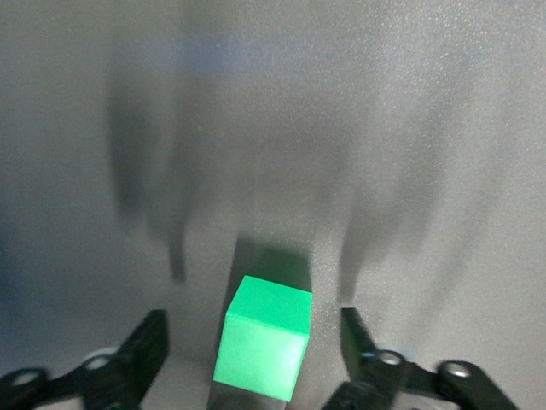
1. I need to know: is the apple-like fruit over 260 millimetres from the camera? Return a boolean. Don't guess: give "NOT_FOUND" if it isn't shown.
NOT_FOUND
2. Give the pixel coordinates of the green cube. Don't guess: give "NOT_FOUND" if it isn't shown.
x=263, y=336
